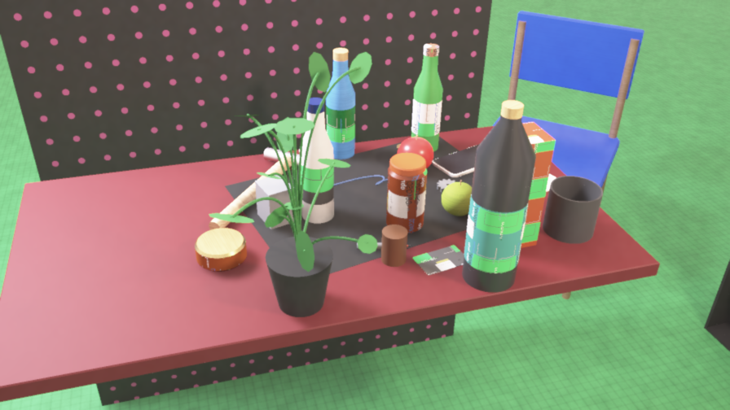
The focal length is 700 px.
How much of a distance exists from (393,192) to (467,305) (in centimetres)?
23.7

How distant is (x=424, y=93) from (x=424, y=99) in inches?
0.57

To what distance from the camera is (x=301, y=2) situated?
5.085 ft

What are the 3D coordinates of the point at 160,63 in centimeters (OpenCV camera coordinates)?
(-45.0, -31.2, 153.3)

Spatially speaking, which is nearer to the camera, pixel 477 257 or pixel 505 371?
pixel 477 257

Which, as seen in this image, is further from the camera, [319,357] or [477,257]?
[319,357]

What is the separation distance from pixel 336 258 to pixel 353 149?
36.9 cm

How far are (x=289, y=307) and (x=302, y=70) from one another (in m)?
0.750

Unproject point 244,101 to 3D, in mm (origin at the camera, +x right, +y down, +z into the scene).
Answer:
(-284, -244, 1635)

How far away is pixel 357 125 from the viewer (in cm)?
175.7

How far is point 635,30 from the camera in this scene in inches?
89.81

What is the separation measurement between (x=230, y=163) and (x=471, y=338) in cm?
114.2

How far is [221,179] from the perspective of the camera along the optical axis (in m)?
1.411

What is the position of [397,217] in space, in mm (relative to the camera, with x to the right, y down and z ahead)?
(59, 22, 1236)

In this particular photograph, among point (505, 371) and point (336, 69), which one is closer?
point (336, 69)

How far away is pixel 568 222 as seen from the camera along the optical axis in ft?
4.007

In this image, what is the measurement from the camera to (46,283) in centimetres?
112.5

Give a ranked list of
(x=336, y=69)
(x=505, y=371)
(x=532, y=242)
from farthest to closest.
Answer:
(x=505, y=371) > (x=336, y=69) > (x=532, y=242)

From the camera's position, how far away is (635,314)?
2.377 m

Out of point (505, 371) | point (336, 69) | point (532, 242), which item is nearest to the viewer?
point (532, 242)

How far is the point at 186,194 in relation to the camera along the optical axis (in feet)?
4.458

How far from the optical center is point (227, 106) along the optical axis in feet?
5.347

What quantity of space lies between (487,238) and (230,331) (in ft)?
1.357
